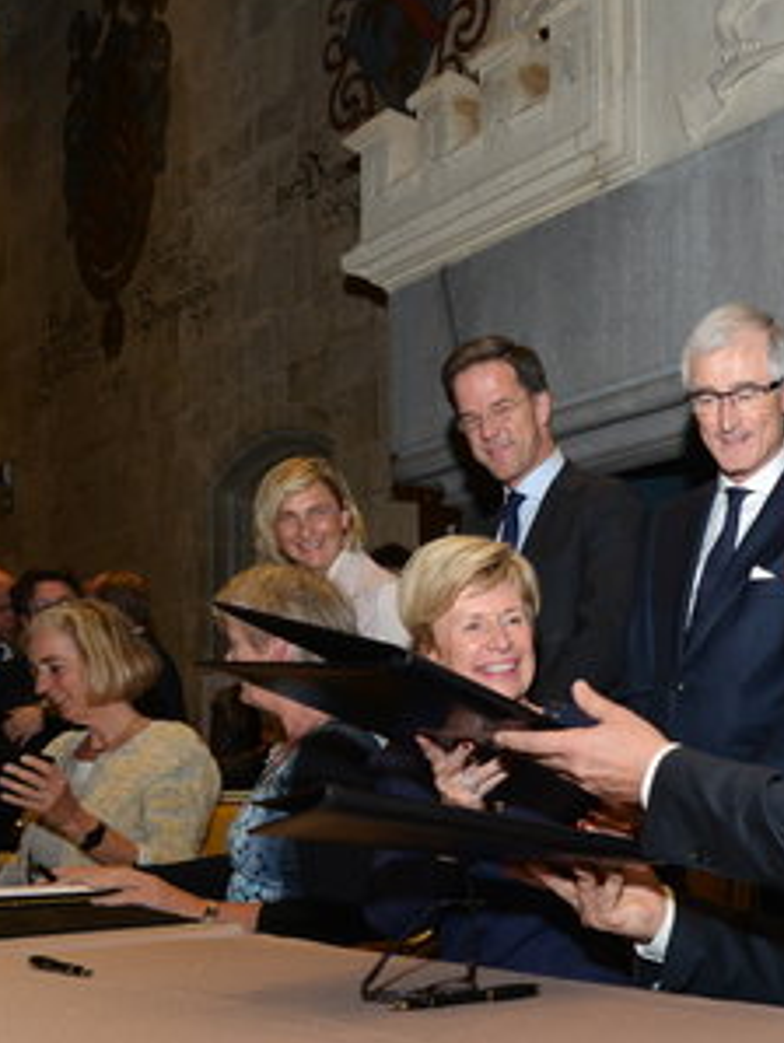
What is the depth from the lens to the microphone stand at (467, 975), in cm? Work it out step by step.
Opposite edges: (359, 985), (538, 985)
True size across the view ≈ 22.1 cm
Apparent size = 538 - 359 = 179 px
Focal length ≈ 1610 px
Depth = focal length · true size / apparent size = 1610 · 22.1 / 179 = 198.8 cm
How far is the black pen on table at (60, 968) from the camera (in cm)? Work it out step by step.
Opposite edges: (27, 960), (92, 975)
True size across the view ≈ 9.6 cm
Apparent size = √((92 - 27)² + (975 - 960)²) = 67 px
Depth = focal length · true size / apparent size = 1610 · 9.6 / 67 = 230.7 cm
